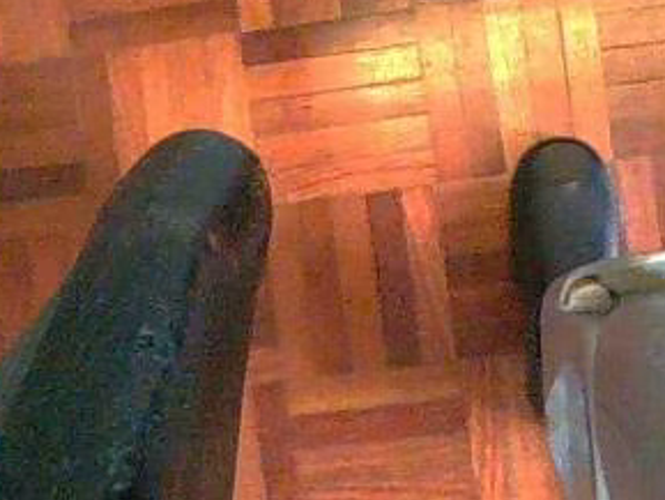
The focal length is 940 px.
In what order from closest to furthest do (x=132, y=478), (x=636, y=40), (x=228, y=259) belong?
(x=132, y=478) < (x=228, y=259) < (x=636, y=40)

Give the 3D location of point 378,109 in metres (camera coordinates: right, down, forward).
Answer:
(0.032, -0.099, 0.656)

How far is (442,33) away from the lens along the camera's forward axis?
0.645m

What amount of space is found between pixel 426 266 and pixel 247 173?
0.574 metres

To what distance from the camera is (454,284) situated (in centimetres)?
66.4

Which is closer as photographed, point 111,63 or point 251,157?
point 251,157

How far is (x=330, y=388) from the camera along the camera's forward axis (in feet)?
2.259

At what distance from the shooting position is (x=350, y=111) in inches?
25.93

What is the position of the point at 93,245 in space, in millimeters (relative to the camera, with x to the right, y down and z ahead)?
(-19, -1, 79)

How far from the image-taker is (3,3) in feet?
2.270

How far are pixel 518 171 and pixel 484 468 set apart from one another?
0.211m

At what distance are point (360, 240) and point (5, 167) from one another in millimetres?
264

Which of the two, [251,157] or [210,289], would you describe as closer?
[210,289]

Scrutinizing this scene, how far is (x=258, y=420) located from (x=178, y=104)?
232mm

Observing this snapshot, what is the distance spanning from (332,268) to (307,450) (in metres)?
0.131

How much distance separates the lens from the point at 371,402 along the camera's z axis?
27.00 inches

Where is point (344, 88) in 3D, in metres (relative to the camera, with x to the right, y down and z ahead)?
(0.008, -0.113, 0.657)

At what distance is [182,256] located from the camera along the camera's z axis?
0.076 meters

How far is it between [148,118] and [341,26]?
154 millimetres

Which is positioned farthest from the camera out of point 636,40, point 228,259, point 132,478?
point 636,40

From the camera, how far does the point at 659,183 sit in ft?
2.078

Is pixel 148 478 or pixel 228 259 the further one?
pixel 228 259

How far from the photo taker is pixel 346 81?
65.7 centimetres
